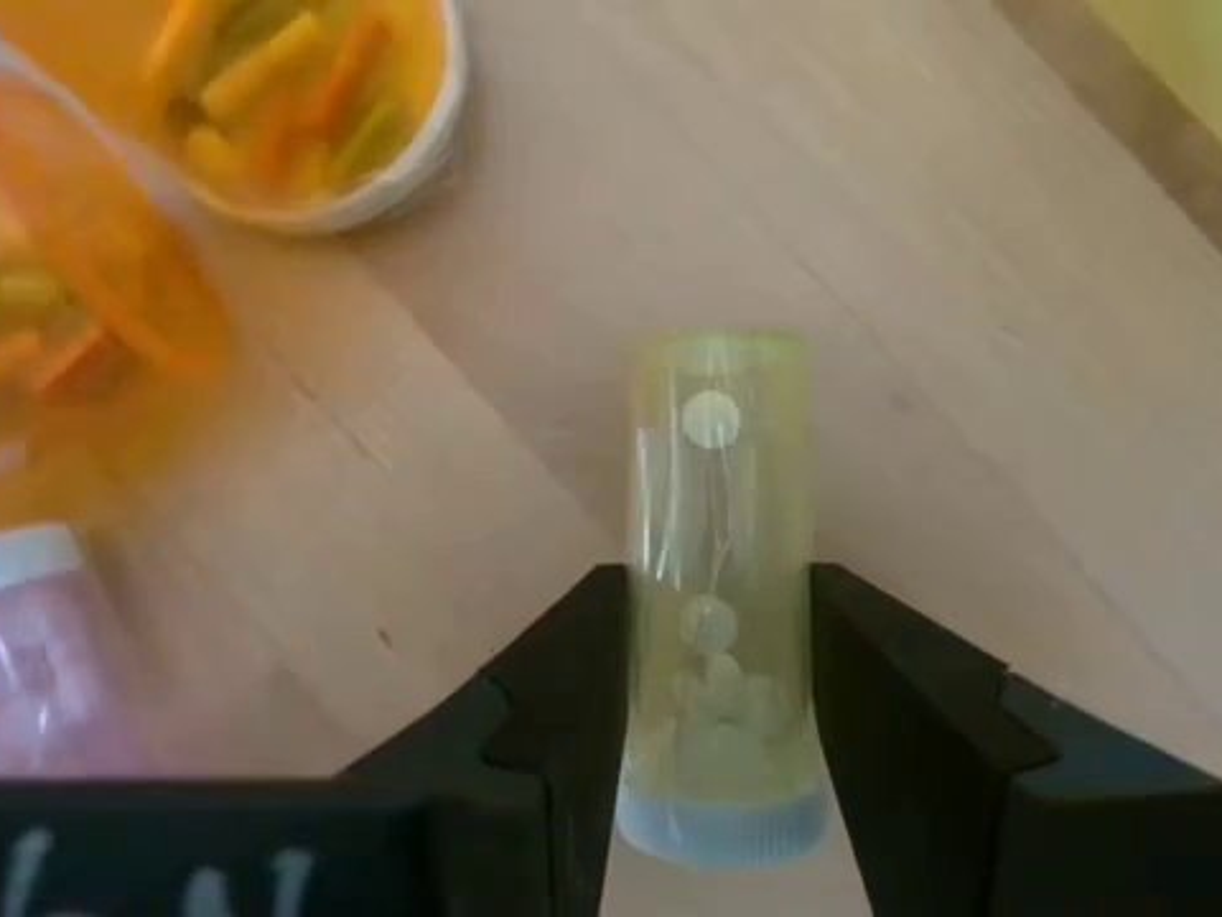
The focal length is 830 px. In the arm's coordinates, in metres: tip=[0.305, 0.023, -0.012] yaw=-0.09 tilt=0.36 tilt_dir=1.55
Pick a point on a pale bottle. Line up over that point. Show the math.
Pale bottle: pixel (714, 587)
Where the gripper would land: (734, 601)
Gap right in the picture ~ -0.003 m
Gap up in the picture ~ 0.003 m
Picture right, in the arm's axes = (cos(yaw), sin(yaw)) = (cos(-0.09), sin(-0.09)) = (0.996, -0.090)
Picture up, in the arm's axes = (-sin(yaw), cos(yaw)) = (0.090, 0.996)
Move = gap right * picture right + gap up * picture up = -0.003 * (0.996, -0.090) + 0.003 * (0.090, 0.996) = (-0.003, 0.003) m
Target = tip + move = (0.305, 0.023) + (-0.003, 0.003) = (0.302, 0.026) m
Length of the move = sqrt((-0.003)**2 + 0.003**2) = 0.004 m
Lined up already (within 0.02 m)? 0.004 < 0.02, so yes
